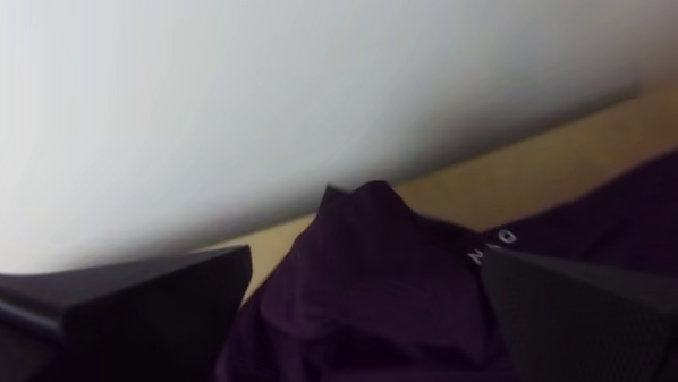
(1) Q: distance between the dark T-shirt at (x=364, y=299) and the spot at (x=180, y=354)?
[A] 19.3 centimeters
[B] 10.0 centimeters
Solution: [A]
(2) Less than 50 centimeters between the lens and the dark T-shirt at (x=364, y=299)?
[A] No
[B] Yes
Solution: [B]
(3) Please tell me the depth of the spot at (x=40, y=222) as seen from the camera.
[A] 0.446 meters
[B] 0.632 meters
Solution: [A]
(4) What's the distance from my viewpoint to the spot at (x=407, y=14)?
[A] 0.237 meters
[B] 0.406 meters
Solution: [B]
